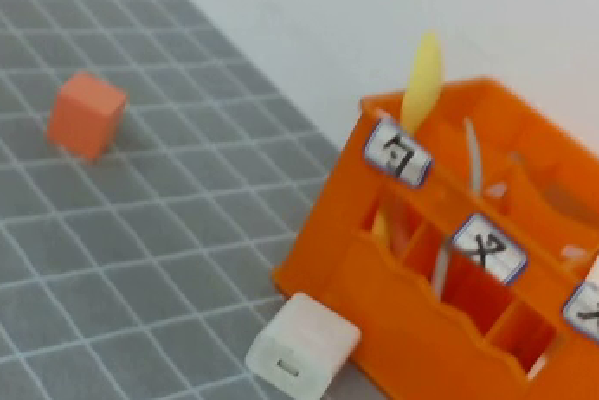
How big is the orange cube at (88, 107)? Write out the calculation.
Actual size ~ 4.9 cm
Endpoints: (69, 150), (101, 81)
Size in the image = sqrt((101 - 69)**2 + (150 - 81)**2) = 76 px
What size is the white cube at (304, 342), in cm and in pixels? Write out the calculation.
Actual size ~ 5.3 cm
Endpoints: (275, 387), (327, 309)
Size in the image = sqrt((327 - 275)**2 + (387 - 309)**2) = 94 px
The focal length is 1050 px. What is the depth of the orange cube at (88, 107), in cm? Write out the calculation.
Distance from the camera = focal length * actual size / size in the image = 1050 * 4.9 / 76 = 67.7 cm
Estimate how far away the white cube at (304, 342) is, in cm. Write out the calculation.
Distance from the camera = focal length * actual size / size in the image = 1050 * 5.3 / 94 = 59.2 cm
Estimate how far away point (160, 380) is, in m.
0.544
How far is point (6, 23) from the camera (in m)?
0.733
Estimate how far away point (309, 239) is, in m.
0.627
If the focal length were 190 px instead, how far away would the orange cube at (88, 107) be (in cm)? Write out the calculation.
Distance from the camera = focal length * actual size / size in the image = 190 * 4.9 / 76 = 12.3 cm
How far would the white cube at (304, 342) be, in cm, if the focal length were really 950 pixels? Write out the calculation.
Distance from the camera = focal length * actual size / size in the image = 950 * 5.3 / 94 = 53.6 cm
